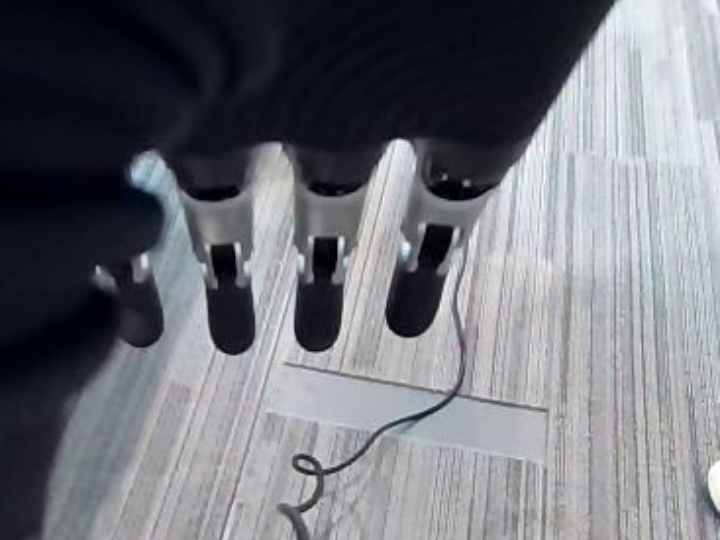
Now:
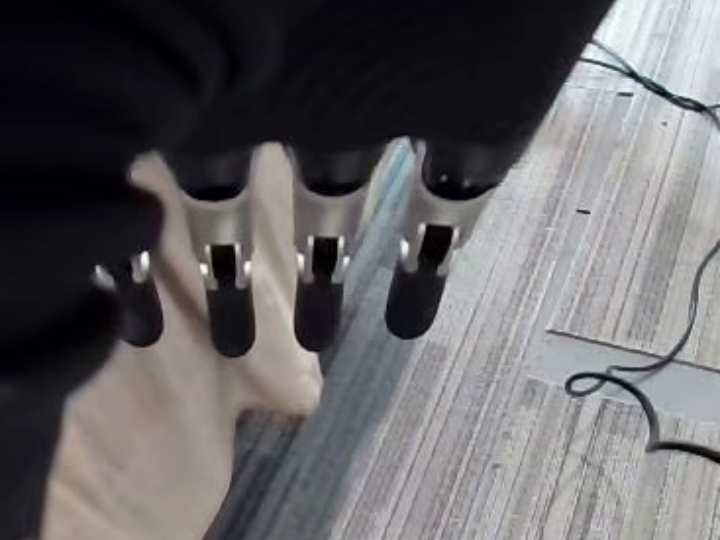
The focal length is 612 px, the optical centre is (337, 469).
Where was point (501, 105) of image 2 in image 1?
on the gripper
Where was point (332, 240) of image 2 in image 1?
on the gripper
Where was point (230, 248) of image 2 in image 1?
on the gripper
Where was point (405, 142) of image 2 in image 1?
on the gripper
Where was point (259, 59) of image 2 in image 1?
on the gripper
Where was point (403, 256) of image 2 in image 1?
on the gripper
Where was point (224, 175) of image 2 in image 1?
on the gripper
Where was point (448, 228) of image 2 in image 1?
on the gripper
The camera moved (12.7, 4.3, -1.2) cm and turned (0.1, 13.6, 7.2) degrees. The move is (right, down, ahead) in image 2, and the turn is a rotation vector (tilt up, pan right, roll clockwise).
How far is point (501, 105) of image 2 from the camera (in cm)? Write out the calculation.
Same point in image 1: it moves with the camera, so can't triangulate
Estimated depth: about 5.7 cm
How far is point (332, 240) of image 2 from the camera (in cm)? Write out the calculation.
Same point in image 1: it moves with the camera, so can't triangulate
Estimated depth: about 16.7 cm
